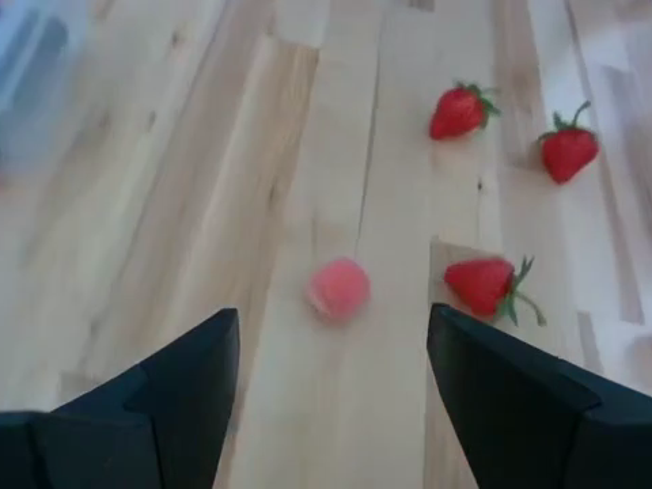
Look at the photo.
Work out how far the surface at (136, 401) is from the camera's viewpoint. ~60 millimeters
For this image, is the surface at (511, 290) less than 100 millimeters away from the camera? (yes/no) No
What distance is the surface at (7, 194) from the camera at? ~224 millimeters
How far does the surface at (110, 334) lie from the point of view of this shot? ~202 millimeters
